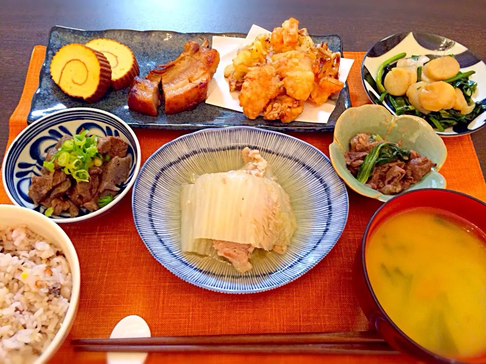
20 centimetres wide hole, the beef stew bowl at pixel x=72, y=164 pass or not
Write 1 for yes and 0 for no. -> 1
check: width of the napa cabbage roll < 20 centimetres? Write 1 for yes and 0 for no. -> 1
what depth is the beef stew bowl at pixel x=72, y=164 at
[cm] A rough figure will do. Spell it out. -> Thirty-six centimetres
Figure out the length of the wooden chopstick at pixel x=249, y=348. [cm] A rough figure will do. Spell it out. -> Twenty-one centimetres
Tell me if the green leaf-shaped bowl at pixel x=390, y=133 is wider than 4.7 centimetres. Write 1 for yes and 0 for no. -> 1
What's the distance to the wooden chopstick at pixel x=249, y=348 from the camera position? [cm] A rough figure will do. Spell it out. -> Thirty centimetres
